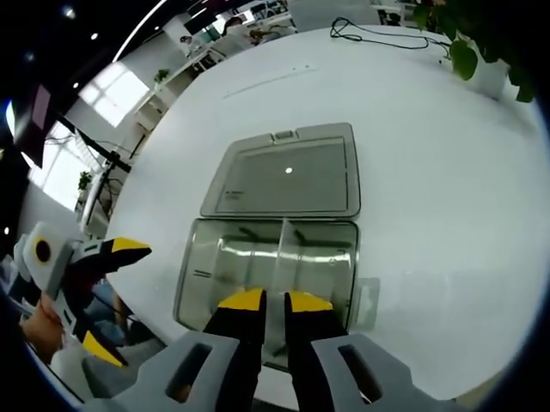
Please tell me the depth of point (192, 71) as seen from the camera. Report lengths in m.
2.798 metres.

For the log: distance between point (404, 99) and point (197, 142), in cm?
41.6 centimetres.

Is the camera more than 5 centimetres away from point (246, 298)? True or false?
True.

